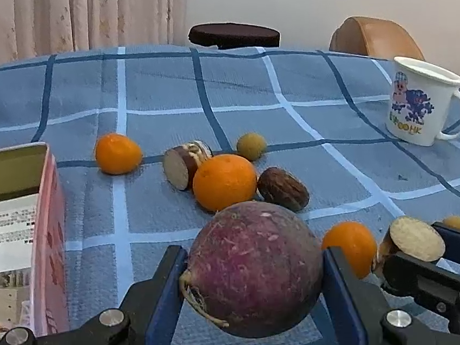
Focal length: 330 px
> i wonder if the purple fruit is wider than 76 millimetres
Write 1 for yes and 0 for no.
0
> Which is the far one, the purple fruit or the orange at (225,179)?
Looks like the orange.
